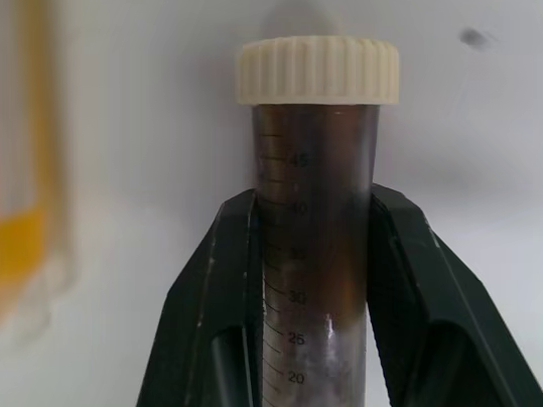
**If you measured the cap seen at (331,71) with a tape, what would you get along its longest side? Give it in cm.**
The true length of the cap seen at (331,71), not its pixel size, is 3.2 cm.

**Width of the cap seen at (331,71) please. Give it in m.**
For the cap seen at (331,71), the width is 0.012 m.

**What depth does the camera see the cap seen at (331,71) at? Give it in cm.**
From where the picture was taken, the cap seen at (331,71) is about 7.2 cm away.

